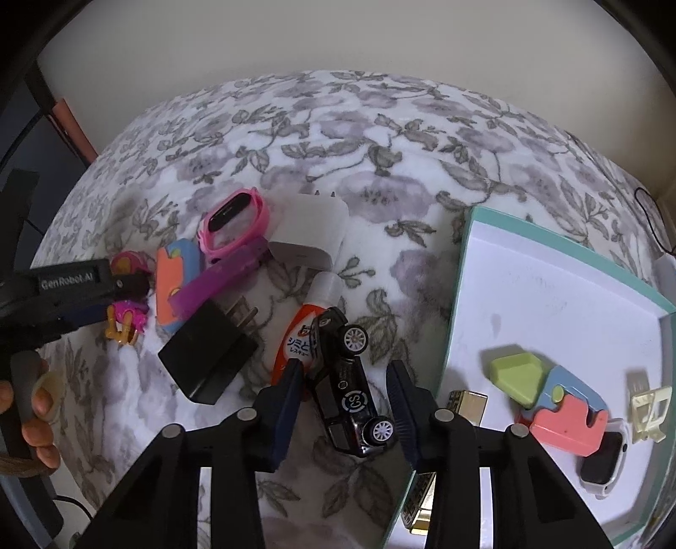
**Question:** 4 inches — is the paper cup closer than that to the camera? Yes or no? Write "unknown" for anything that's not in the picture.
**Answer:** unknown

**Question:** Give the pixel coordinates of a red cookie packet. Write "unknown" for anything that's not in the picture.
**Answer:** unknown

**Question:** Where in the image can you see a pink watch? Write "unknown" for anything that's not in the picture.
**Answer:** (x=235, y=222)

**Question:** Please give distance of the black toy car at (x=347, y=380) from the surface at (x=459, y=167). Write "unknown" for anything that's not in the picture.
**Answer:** roughly 8.0 inches

